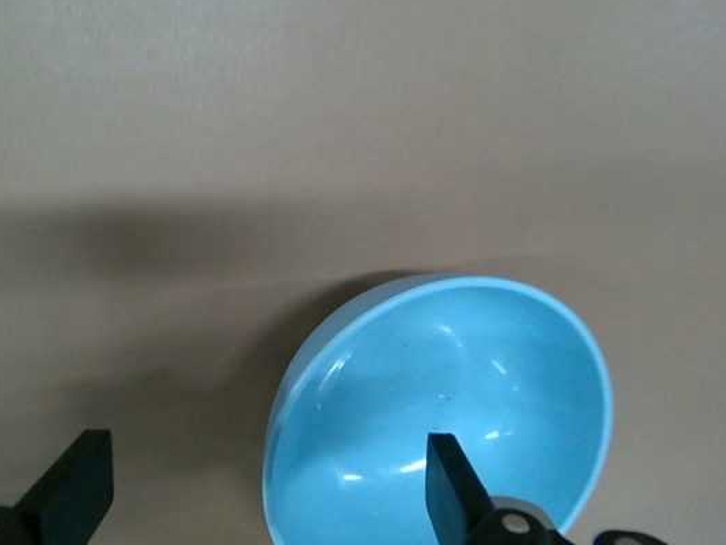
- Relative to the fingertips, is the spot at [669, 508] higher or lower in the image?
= lower
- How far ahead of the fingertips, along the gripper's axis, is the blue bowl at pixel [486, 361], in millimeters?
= 64
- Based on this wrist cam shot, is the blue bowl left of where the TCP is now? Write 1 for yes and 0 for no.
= 0
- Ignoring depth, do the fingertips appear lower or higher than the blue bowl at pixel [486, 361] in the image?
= lower
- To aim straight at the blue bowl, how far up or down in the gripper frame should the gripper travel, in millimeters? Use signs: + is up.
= 6
